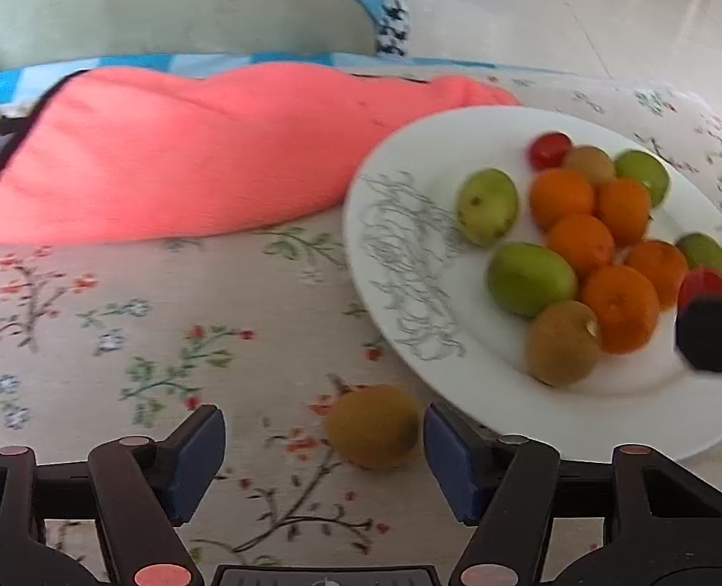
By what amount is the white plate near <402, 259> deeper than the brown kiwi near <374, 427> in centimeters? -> 5.4 cm
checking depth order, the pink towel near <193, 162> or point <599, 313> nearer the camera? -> point <599, 313>
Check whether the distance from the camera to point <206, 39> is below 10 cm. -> no
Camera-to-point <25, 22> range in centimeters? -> 32.5 cm
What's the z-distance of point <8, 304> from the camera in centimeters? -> 20.4 cm
